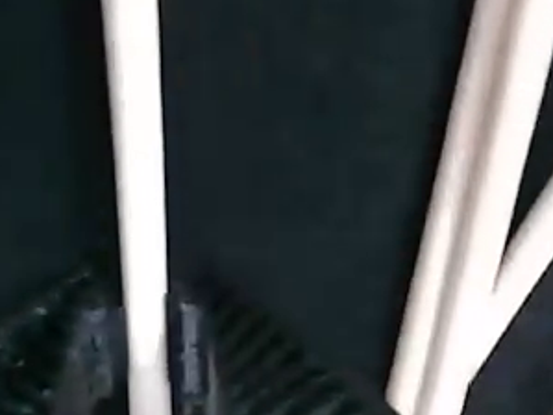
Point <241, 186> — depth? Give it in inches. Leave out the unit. 4.7
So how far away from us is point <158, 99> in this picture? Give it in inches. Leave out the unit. 4.4
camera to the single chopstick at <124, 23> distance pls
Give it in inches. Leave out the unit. 4.1
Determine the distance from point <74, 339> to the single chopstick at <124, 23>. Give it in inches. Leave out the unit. 1.6
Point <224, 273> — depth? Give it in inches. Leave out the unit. 4.9
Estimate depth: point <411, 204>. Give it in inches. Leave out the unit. 4.8
